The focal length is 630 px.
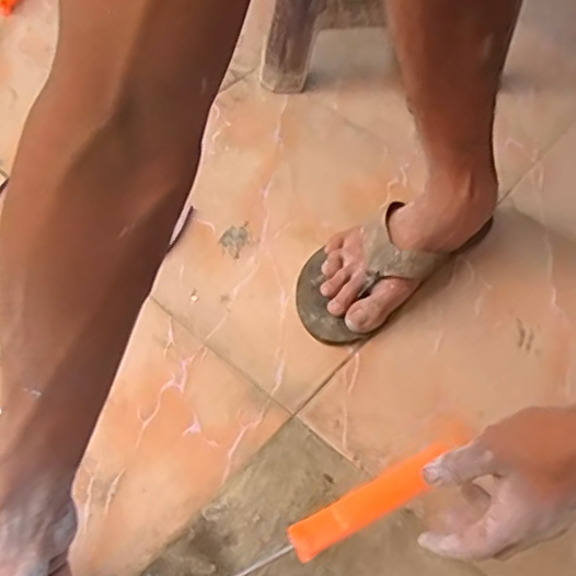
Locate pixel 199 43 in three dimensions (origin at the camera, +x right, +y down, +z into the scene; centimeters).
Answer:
(-3.4, -9.3, 23.8)

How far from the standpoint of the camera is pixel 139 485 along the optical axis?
57.2 cm

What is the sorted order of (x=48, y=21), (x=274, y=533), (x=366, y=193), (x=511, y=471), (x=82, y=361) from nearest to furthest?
(x=82, y=361)
(x=511, y=471)
(x=274, y=533)
(x=366, y=193)
(x=48, y=21)

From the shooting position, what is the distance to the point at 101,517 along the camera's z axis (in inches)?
21.64

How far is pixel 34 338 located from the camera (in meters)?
0.311

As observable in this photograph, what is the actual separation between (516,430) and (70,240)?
31.2 centimetres

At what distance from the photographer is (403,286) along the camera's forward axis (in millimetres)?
691

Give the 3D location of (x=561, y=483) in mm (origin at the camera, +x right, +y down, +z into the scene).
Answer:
(169, 124, 422)

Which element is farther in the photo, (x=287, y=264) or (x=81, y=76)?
(x=287, y=264)

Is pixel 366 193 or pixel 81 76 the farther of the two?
pixel 366 193

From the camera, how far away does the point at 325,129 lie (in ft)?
2.939

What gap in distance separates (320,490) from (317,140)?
1.591 ft

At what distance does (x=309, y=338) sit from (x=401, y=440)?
0.459 ft

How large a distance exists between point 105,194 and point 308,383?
0.417 m

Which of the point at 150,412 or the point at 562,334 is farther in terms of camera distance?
the point at 562,334

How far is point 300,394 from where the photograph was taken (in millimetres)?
648

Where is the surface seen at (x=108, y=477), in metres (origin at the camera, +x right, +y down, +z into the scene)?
(-0.170, 0.180, 0.571)

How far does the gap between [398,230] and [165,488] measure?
364 millimetres

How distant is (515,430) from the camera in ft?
1.425

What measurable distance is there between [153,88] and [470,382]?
0.523 meters

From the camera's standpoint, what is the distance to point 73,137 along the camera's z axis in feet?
0.841

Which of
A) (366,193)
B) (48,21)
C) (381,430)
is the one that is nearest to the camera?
(381,430)

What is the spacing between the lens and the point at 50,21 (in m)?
0.973
